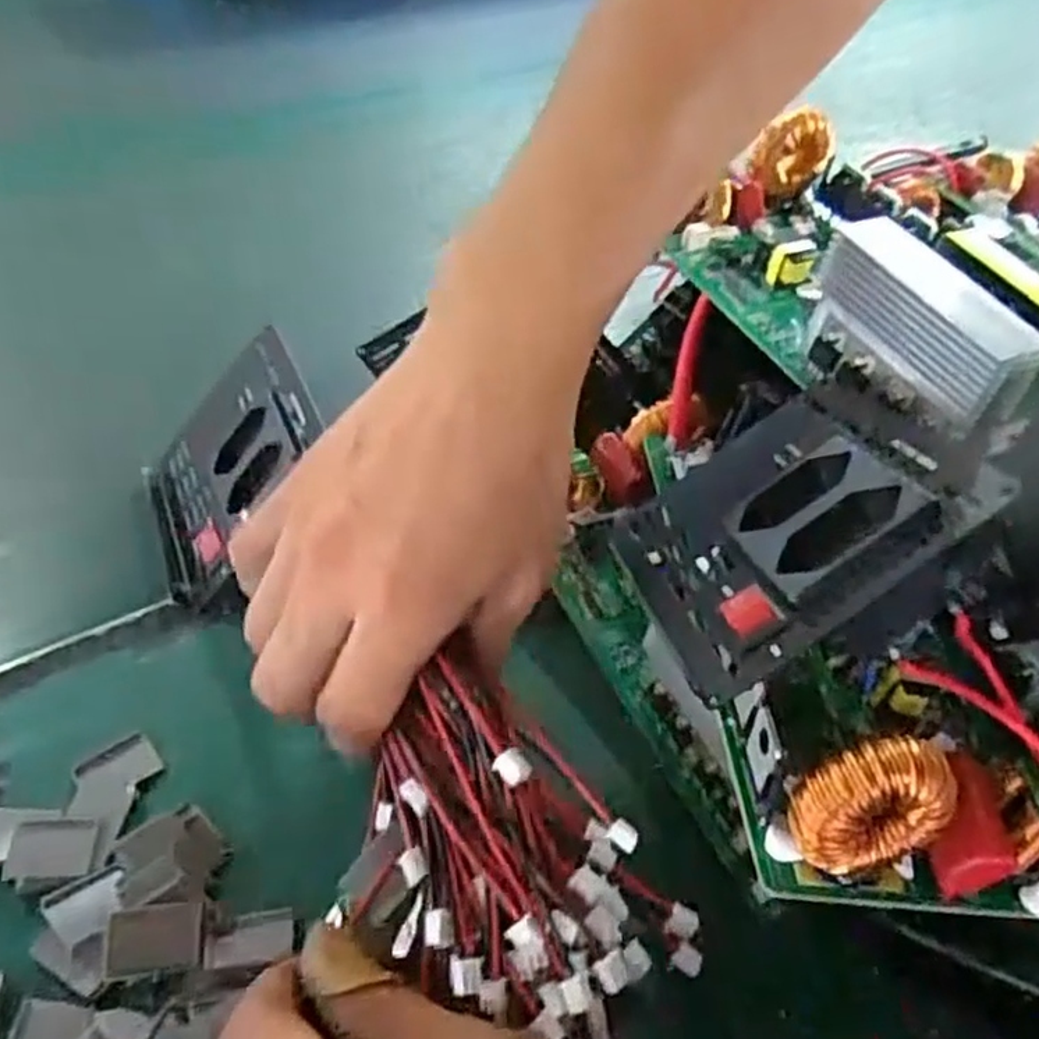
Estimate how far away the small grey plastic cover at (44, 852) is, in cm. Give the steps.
Endpoints: (2, 861), (100, 861)
Actual size ≈ 3.0 cm
Apparent size = 100 − 2 = 98 px
Focal length ≈ 930 px
Depth = focal length × actual size ÷ apparent size = 930 × 3.0 ÷ 98 = 28.5 cm
